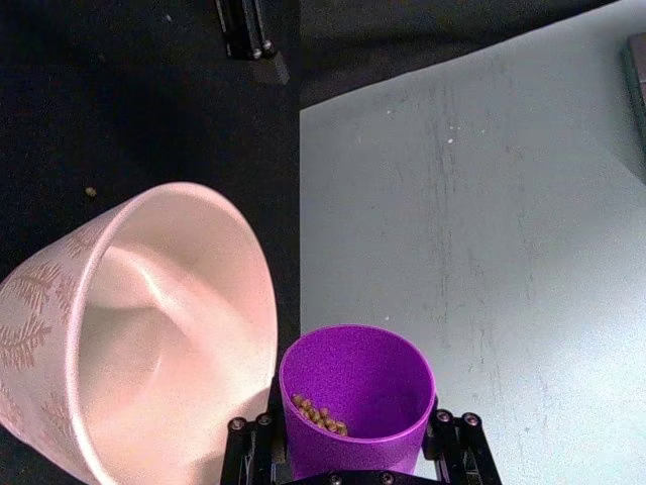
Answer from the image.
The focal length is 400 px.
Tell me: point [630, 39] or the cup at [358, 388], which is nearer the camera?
the cup at [358, 388]
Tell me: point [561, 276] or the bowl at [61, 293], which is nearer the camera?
the bowl at [61, 293]
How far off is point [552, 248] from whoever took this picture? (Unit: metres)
0.650 metres
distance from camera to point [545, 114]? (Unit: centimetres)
70.0 centimetres
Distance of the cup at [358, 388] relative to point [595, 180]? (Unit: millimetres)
674 millimetres
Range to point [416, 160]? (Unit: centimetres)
76.4 centimetres
